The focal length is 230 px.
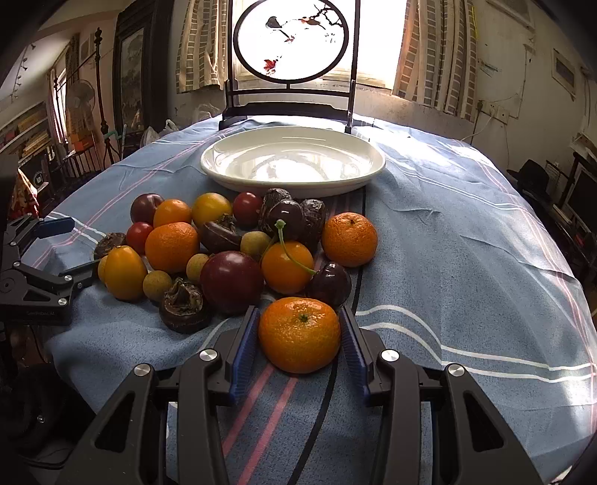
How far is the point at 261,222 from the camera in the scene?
0.182 meters

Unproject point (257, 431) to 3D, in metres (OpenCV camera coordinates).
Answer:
(-0.019, 0.081, 0.081)

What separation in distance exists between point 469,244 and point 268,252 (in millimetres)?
213

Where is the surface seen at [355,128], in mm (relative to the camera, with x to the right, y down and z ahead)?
(153, -347, 554)

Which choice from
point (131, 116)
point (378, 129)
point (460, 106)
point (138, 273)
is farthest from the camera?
point (131, 116)

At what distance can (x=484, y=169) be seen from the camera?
1.358ft

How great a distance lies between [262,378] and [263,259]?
2.91 inches

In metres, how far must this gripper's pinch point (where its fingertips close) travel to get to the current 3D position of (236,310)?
0.039

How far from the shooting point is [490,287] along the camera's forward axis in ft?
0.489

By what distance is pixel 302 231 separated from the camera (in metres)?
0.148

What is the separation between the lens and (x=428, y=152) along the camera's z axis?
1.526ft

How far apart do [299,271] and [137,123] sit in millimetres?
1901

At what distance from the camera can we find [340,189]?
227 mm

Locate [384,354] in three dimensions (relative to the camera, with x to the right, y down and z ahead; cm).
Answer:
(3.1, 3.7, 7.5)

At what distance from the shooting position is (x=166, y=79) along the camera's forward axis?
1078 mm

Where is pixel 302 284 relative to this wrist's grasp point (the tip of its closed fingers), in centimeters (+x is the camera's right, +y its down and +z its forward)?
(0.0, -1.8, 1.1)

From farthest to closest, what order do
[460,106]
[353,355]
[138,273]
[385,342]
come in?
[460,106] → [138,273] → [385,342] → [353,355]

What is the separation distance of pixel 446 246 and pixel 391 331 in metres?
0.125

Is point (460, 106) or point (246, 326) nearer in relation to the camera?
point (246, 326)

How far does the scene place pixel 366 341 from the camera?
0.089m

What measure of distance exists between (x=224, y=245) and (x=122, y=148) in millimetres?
1997

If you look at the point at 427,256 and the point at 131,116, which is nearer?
the point at 427,256

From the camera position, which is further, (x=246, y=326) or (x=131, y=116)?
(x=131, y=116)

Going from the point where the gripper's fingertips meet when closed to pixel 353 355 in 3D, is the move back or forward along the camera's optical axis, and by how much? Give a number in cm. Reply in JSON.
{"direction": "back", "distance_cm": 4.3}

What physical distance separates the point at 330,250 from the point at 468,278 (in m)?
0.126

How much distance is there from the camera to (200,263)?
5.81 inches

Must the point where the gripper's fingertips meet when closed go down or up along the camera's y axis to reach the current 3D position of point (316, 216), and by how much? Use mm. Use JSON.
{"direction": "up", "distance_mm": 64}
